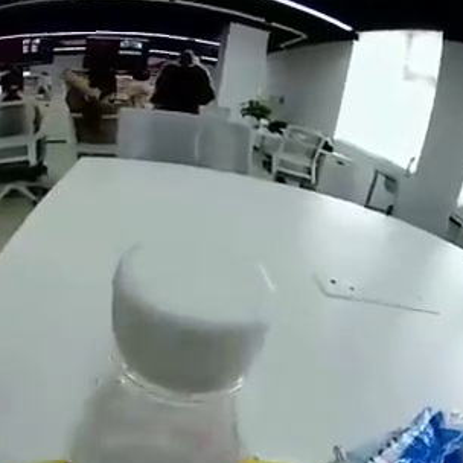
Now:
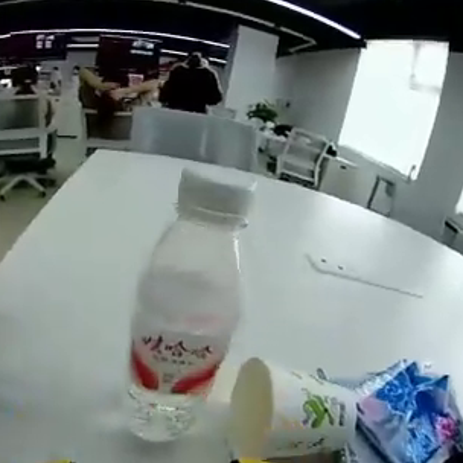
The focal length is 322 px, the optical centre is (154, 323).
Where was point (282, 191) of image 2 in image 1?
[280, 195]
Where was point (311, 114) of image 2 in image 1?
[305, 110]
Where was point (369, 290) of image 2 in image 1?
[384, 312]
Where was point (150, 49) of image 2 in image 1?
[138, 49]
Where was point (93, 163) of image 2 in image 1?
[77, 173]
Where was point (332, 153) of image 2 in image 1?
[328, 148]
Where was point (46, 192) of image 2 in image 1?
[36, 201]
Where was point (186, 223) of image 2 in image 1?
[132, 376]
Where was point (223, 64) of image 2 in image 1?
[214, 62]
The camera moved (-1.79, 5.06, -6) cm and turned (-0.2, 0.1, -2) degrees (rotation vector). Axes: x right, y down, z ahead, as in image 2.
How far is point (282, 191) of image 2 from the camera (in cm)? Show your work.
Match in image 1: (280, 195)
Lens distortion: too large to triangulate
Depth ≈ 79.8 cm
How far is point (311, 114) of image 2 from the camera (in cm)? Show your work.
Match in image 1: (305, 110)
Lens distortion: too large to triangulate
Depth ≈ 384.7 cm
